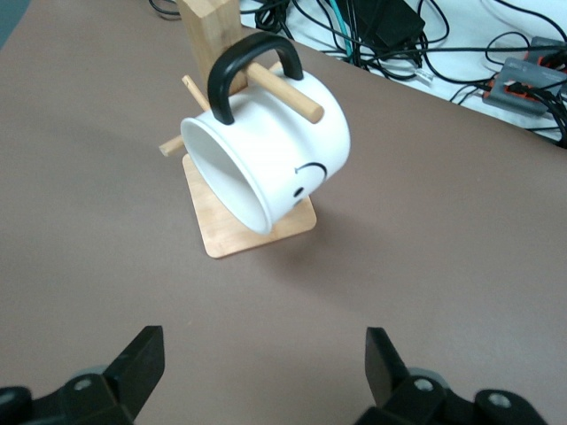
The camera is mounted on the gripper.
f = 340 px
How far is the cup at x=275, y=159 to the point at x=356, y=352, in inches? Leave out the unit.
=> 13.5
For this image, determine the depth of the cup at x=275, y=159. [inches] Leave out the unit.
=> 8.2
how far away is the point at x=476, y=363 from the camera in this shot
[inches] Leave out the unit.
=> 18.0
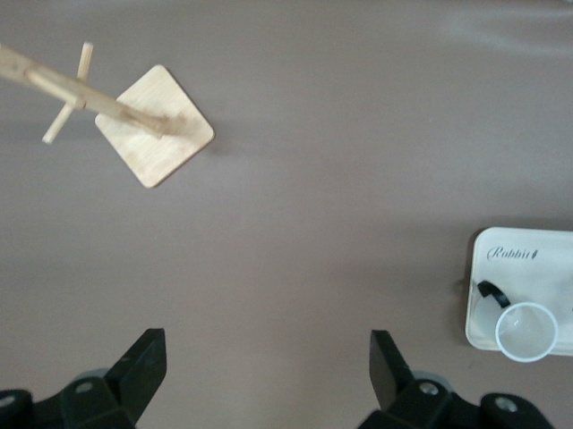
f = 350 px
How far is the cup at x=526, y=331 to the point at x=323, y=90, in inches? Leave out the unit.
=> 21.4
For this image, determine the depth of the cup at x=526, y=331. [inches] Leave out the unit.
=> 23.2
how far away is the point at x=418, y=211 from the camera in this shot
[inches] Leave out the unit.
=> 24.2
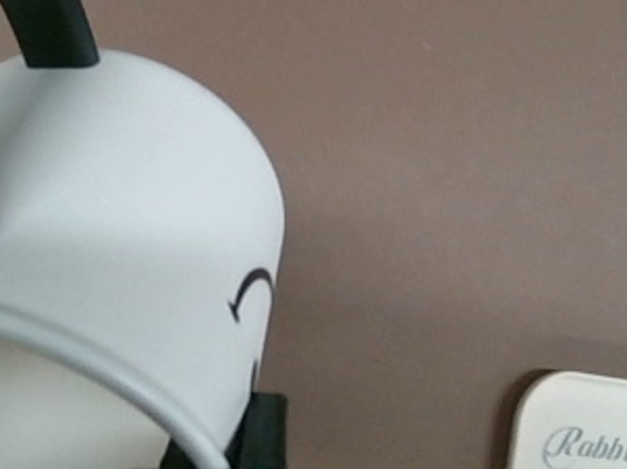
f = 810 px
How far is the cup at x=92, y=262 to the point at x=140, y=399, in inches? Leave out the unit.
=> 1.0
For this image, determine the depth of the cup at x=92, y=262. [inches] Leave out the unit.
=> 5.5
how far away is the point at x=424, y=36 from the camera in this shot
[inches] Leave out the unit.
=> 19.0
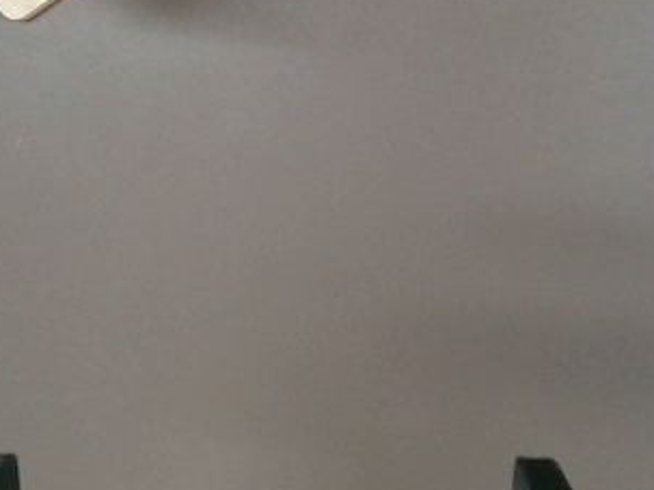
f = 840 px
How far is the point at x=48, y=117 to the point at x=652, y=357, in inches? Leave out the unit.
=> 19.7
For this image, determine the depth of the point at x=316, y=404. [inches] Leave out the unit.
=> 26.2
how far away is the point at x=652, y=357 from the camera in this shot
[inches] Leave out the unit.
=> 25.6
